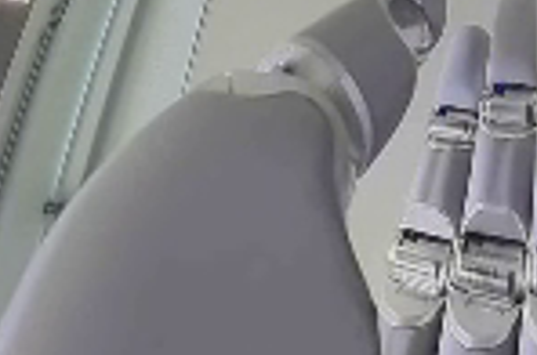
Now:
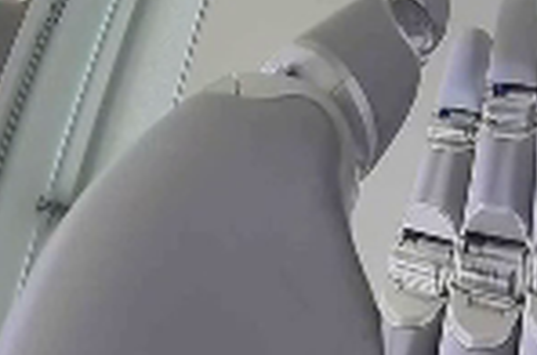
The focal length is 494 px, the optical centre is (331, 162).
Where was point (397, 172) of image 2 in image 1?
[395, 170]
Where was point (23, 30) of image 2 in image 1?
[26, 33]
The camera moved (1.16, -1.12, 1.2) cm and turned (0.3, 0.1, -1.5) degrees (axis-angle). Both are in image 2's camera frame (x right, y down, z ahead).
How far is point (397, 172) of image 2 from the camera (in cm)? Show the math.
In image 1: (395, 170)
Lens distortion: small
With the camera's turn undone = (395, 170) rotated by (-0.3, -0.1, 1.5) degrees = (394, 174)
Parallax in x = 394 - 397 = -3 px, too small to triangulate
Depth by eye ~ 97.9 cm
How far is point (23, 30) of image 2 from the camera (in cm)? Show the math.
In image 1: (26, 33)
Lens distortion: too large to triangulate
Depth by eye ~ 147.5 cm
